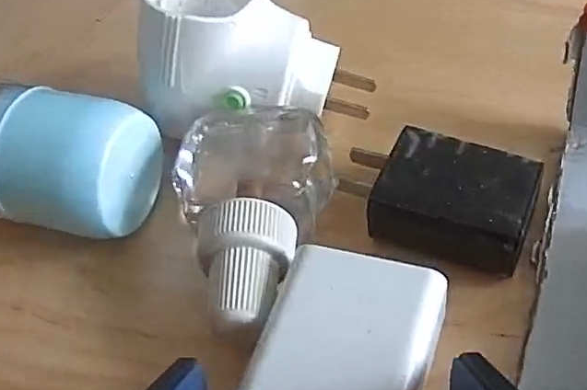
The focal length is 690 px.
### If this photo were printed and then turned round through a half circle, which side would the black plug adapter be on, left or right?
Left.

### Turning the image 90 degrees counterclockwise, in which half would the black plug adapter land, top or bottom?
Top.

